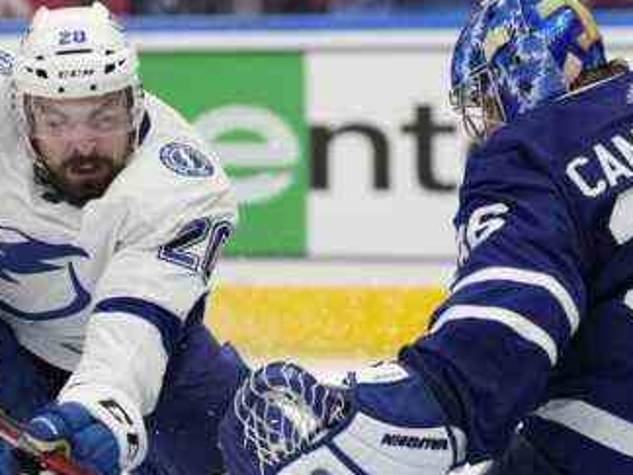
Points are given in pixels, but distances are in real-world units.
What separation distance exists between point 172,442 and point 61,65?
32.6 inches

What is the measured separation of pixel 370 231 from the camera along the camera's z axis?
13.7 meters

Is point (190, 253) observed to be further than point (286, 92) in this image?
No

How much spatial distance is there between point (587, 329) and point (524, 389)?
0.31 m

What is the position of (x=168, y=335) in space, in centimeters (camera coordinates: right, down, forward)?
(-16, 11, 672)

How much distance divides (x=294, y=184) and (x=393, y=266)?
0.33 metres

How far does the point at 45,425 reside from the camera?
625 cm

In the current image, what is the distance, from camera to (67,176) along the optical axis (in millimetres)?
6810

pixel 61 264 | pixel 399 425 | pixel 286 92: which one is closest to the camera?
pixel 399 425

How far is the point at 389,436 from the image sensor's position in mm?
5836

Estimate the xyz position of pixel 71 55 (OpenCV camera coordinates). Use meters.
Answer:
(-0.26, -0.20, 6.60)

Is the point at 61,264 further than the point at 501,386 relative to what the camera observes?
Yes

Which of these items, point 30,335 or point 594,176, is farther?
point 30,335

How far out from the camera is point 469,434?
5911mm

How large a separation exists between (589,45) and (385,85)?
7355 mm

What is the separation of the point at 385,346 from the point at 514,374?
24.3ft

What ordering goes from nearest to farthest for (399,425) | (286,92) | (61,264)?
1. (399,425)
2. (61,264)
3. (286,92)

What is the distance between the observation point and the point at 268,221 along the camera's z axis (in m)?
13.8

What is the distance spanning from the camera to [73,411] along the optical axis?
20.6ft

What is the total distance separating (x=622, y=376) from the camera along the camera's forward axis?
6171 millimetres

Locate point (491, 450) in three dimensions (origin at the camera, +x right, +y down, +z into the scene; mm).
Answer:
(172, 210, 6052)

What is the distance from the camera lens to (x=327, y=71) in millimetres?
13794

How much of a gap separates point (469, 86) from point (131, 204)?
548 millimetres
